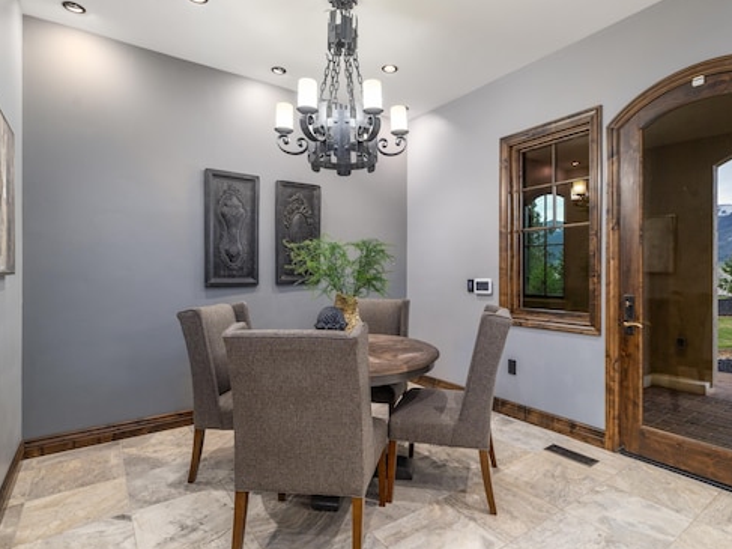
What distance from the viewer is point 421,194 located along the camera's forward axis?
4.52 meters

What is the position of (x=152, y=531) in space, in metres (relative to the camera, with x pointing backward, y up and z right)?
(-1.99, -1.22, -1.00)

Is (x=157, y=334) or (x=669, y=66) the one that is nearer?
(x=669, y=66)

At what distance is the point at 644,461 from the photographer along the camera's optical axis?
2491 millimetres

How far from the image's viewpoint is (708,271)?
7.62ft

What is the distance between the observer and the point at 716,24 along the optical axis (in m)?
2.22

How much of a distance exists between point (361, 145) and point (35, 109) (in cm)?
224

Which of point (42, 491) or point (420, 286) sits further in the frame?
point (420, 286)

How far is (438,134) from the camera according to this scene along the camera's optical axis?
4297 mm

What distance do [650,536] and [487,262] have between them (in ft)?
7.72

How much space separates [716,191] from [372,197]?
3.01 meters

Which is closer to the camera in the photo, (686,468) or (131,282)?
(686,468)

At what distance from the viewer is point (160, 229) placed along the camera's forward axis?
11.0ft

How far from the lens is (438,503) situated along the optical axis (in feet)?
6.96

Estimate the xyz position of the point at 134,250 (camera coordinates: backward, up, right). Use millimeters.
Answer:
(-3258, 176, -1732)

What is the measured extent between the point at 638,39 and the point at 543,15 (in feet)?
2.12

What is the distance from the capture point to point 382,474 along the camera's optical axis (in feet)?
6.69

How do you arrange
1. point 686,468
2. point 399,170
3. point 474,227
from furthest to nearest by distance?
point 399,170 → point 474,227 → point 686,468

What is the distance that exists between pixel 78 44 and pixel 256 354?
2.95 m

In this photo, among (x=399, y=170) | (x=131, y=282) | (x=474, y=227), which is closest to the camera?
(x=131, y=282)

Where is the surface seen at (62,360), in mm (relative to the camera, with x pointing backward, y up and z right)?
(-3004, -600, -2084)

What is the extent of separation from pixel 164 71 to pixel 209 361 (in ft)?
8.06

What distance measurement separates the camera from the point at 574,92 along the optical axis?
2.99 meters
